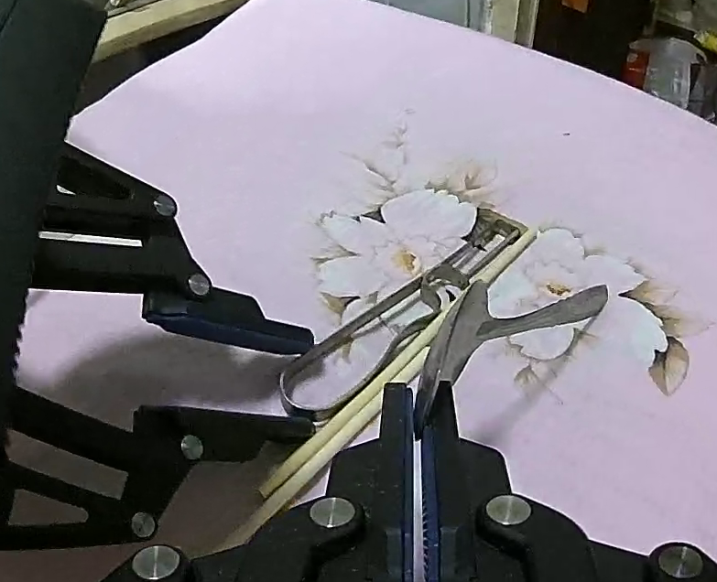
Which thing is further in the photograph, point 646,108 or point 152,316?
point 646,108

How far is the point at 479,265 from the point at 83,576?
0.210 metres

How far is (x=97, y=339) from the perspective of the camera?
222 mm

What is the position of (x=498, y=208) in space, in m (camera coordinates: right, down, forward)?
(0.075, -0.044, 0.294)

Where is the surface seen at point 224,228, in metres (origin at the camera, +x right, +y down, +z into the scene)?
(-0.068, -0.031, 0.281)

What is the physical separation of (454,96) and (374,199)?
129mm

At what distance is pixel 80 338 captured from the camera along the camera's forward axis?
223 millimetres

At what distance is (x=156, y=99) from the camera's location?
0.388 m

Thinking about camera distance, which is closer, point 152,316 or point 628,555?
point 628,555

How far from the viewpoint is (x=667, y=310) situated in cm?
23.2

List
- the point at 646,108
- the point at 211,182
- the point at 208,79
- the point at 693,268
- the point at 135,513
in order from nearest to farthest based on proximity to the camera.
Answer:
1. the point at 135,513
2. the point at 693,268
3. the point at 211,182
4. the point at 646,108
5. the point at 208,79

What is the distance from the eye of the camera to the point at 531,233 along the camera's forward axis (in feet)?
0.911

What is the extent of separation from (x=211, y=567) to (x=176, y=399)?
13.3 centimetres

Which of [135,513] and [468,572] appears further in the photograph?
[135,513]

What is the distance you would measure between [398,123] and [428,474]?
11.76 inches

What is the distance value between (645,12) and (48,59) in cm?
166.4

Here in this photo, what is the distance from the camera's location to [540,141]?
0.338 m

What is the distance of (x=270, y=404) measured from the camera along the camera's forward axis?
19.8 centimetres

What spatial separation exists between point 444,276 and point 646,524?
0.460 feet

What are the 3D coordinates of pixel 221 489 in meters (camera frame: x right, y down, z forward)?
(-0.046, 0.065, 0.173)

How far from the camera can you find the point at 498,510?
0.263ft

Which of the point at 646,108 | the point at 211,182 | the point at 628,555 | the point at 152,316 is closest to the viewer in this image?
the point at 628,555

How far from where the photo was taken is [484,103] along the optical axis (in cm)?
36.7
